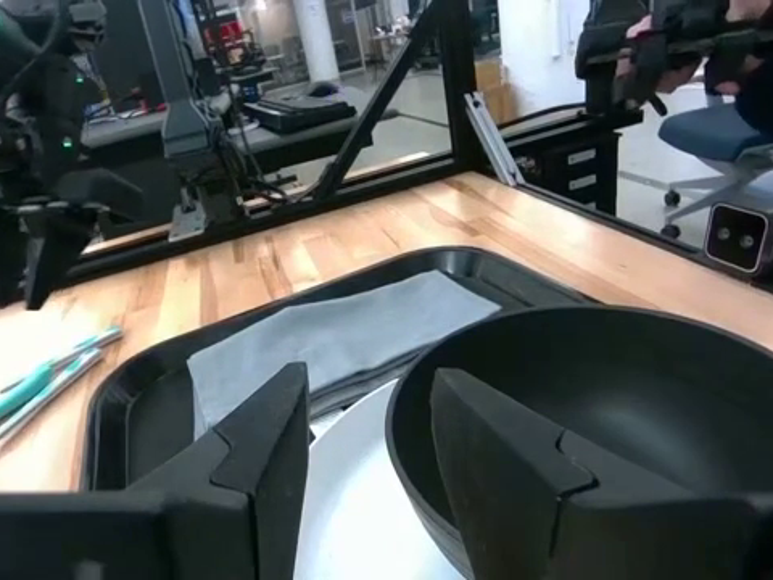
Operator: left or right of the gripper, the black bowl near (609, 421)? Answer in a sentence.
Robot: With respect to the fingers, the black bowl near (609, 421) is located on the right.
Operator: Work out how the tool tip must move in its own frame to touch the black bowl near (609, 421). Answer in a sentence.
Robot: The hand-frame displacement from the fingertips to the black bowl near (609, 421) is 12.6 cm right, 8.6 cm down and 11.5 cm forward.
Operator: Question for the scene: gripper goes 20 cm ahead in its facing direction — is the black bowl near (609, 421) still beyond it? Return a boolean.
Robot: False
